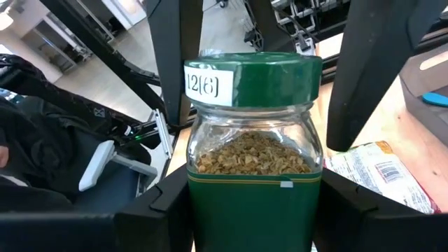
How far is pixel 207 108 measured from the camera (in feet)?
0.219

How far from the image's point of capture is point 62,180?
121.7cm

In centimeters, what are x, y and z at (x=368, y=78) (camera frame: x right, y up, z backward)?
(4.4, 1.5, -6.8)

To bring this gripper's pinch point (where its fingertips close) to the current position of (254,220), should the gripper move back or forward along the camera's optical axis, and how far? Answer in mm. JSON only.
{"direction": "back", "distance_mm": 39}

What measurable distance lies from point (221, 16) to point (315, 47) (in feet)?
12.277

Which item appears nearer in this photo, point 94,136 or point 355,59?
point 355,59

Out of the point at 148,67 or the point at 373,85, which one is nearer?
the point at 373,85

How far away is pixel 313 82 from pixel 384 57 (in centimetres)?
2.3

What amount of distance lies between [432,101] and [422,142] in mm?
80

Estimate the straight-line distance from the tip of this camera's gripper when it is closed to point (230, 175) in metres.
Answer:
0.044

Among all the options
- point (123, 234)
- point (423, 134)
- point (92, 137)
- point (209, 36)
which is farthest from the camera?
point (209, 36)

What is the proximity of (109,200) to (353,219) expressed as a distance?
1.325 meters

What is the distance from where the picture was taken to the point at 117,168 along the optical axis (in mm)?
1240

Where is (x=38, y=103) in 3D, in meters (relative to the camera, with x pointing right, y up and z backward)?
(-0.918, 0.120, -1.101)

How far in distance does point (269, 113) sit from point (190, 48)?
41 millimetres

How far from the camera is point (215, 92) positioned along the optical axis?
0.062 metres

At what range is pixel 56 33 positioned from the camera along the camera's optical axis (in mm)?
4607

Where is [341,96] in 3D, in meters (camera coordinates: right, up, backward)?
(0.040, 0.011, -0.078)

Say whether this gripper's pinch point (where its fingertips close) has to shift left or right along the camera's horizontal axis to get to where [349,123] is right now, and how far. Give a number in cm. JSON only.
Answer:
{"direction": "right", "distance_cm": 3.0}

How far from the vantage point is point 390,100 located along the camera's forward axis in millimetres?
422

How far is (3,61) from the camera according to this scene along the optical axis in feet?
2.007

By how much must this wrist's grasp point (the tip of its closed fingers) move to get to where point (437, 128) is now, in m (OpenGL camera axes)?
(0.300, 0.017, -0.218)

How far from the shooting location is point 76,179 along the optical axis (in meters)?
1.214

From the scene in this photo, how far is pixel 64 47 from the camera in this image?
4.746 m

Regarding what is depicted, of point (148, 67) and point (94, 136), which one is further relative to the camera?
point (148, 67)

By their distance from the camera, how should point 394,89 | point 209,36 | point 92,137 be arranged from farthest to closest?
point 209,36 > point 92,137 > point 394,89

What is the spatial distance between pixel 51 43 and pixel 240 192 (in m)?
5.961
